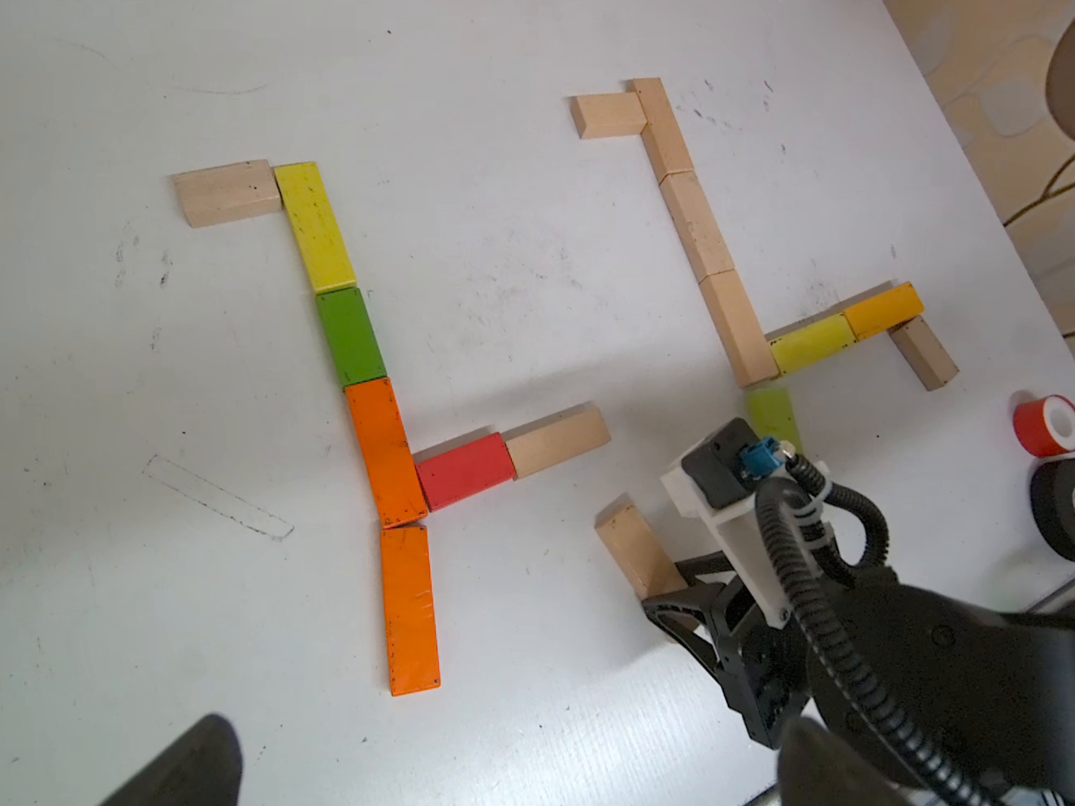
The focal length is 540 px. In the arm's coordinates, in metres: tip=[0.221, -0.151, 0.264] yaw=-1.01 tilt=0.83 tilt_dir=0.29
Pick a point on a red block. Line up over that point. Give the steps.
Red block: at (465, 471)
Spot straight below the gripper: (395, 667)
Gap right in the image ≈ 0.037 m
Gap up in the image ≈ 0.109 m
Image right, in the arm's axes = (cos(yaw), sin(yaw)) = (cos(-1.01), sin(-1.01)) = (0.532, -0.847)
Image up, in the arm's axes = (-sin(yaw), cos(yaw)) = (0.847, 0.532)
Move = gap right × image right + gap up × image up = 0.037 × (0.532, -0.847) + 0.109 × (0.847, 0.532) = (0.112, 0.027) m
Target = tip + move = (0.221, -0.151) + (0.112, 0.027) = (0.333, -0.124) m
Distance to move = √(0.112² + 0.027²) = 0.115 m
Already lined up (within 0.02 m)? 0.115 ≥ 0.02, so no
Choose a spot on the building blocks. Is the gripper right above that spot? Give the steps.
Building blocks: at (387, 451)
Spot straight below the gripper: (395, 667)
Gap right in the image ≈ -0.013 m
Gap up in the image ≈ 0.118 m
Image right, in the arm's axes = (cos(yaw), sin(yaw)) = (cos(-1.01), sin(-1.01)) = (0.532, -0.847)
Image up, in the arm's axes = (-sin(yaw), cos(yaw)) = (0.847, 0.532)
Move = gap right × image right + gap up × image up = -0.013 × (0.532, -0.847) + 0.118 × (0.847, 0.532) = (0.093, 0.074) m
Target = tip + move = (0.221, -0.151) + (0.093, 0.074) = (0.314, -0.077) m
Distance to move = √(0.093² + 0.074²) = 0.119 m
Lined up (within 0.02 m)? 0.119 ≥ 0.02, so no
